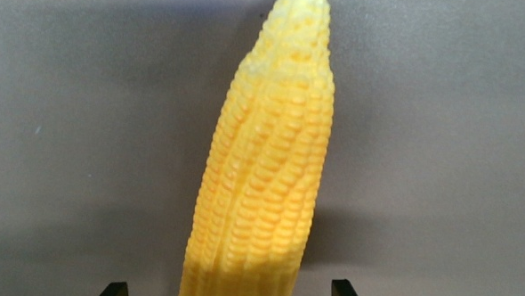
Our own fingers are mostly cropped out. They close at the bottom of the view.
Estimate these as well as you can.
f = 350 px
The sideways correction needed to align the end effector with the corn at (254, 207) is 1.1 cm to the right.
